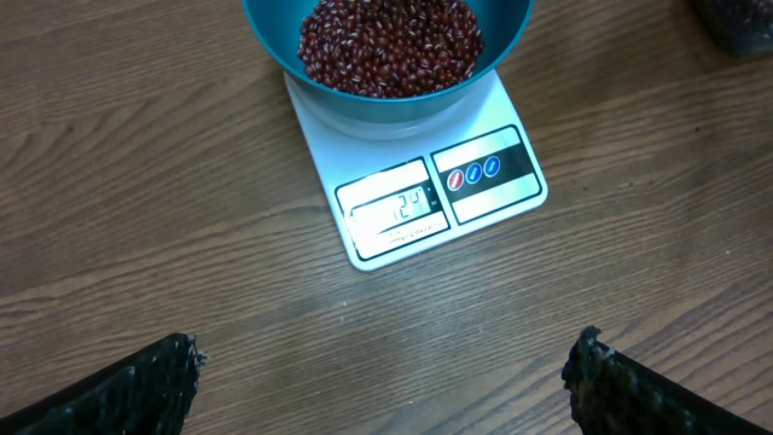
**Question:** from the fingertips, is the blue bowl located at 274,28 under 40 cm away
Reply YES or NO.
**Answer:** YES

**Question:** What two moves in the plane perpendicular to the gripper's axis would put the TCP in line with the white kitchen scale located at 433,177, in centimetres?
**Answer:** right 3.2 cm, then down 2.5 cm

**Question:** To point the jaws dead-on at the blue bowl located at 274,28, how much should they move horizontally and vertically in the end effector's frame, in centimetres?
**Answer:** left 7.0 cm, then up 7.2 cm

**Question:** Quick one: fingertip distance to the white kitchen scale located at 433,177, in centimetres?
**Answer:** 19.8 cm

